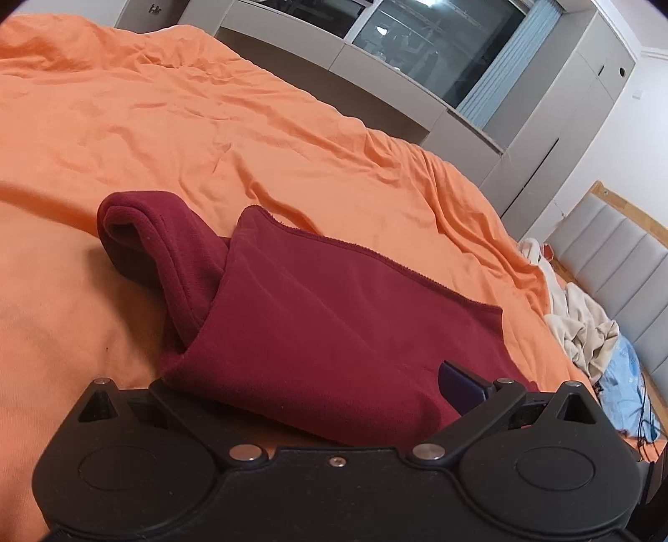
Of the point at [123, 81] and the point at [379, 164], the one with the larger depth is the point at [379, 164].
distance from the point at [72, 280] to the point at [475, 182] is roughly 204.7 cm
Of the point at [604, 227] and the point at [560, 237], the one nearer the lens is the point at [604, 227].
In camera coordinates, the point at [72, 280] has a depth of 9.8 cm.
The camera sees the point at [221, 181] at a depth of 36.3 cm.
